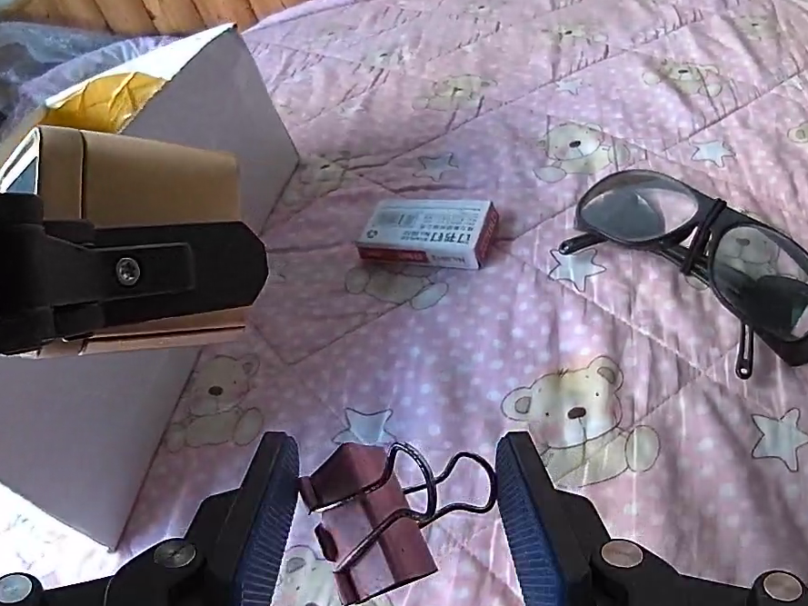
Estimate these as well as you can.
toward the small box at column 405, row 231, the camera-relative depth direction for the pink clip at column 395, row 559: farther
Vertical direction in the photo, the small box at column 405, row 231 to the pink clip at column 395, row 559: down.
